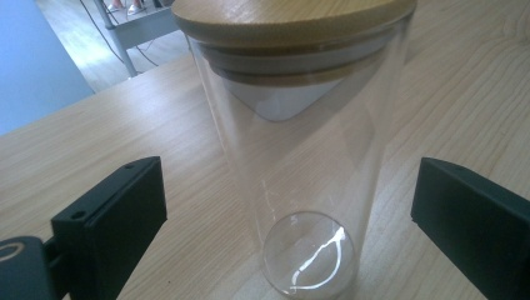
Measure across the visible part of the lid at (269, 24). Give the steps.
Real size ≈ 4.6 cm
Opposite edges: (179, 24), (385, 24)
Size in pixels = 385 - 179 = 206 px
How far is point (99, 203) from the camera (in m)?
0.065
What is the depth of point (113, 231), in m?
0.066
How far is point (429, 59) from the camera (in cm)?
34.2
